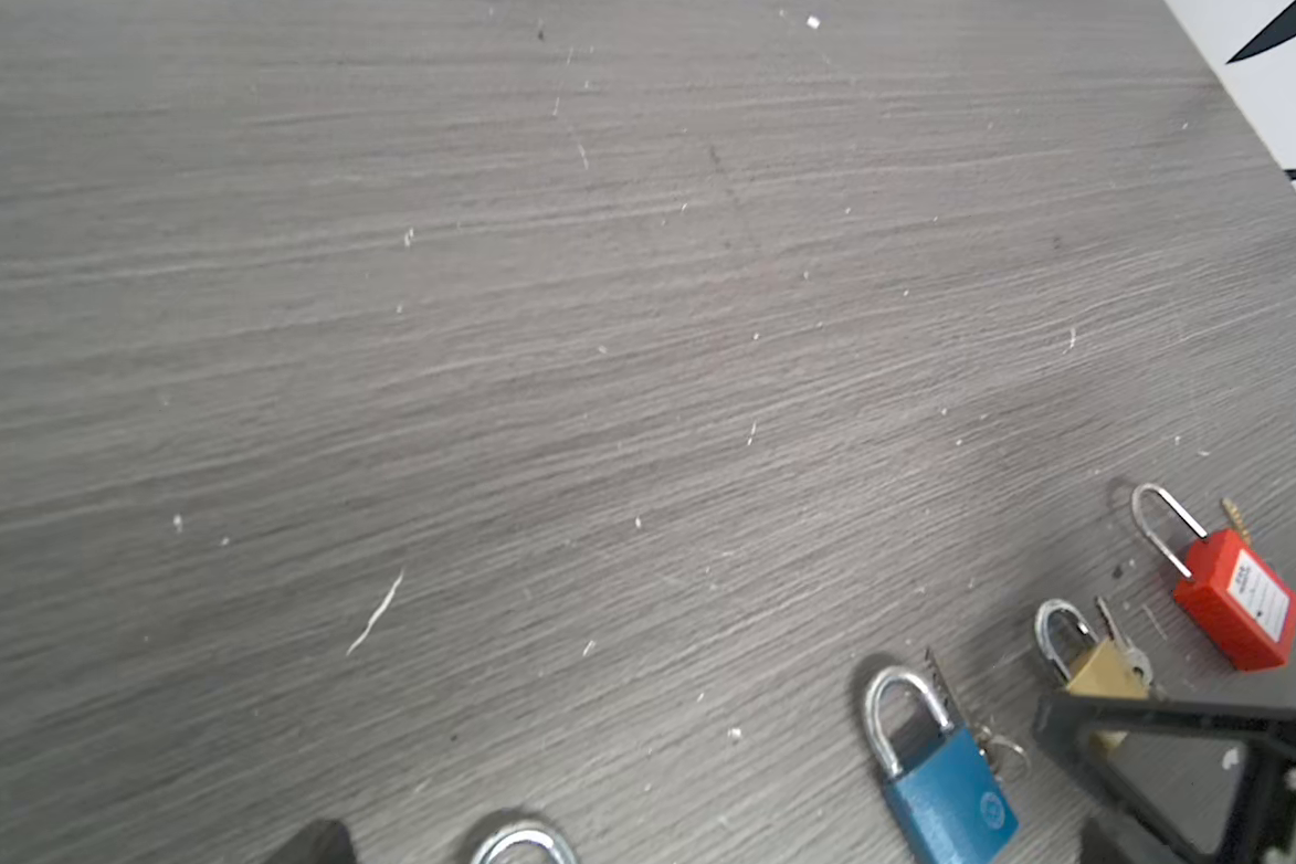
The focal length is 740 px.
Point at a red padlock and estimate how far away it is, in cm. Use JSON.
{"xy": [1231, 594], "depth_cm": 32.2}
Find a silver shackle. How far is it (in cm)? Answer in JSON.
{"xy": [524, 834], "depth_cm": 20.0}
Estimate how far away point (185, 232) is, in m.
0.236
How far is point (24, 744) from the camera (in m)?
0.174
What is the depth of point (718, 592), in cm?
25.5
